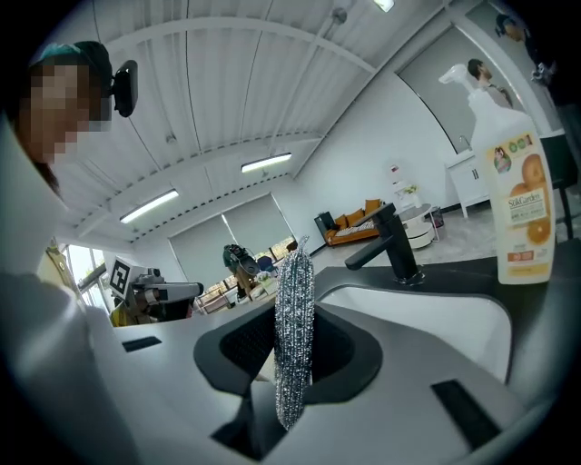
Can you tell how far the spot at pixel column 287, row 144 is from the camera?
2.856m

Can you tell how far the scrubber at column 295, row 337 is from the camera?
0.070m

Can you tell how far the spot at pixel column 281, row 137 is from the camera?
2.536m

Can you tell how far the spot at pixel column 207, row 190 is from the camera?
2.943m

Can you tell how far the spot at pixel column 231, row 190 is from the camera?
3.646m

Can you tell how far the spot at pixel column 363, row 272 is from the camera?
0.401m

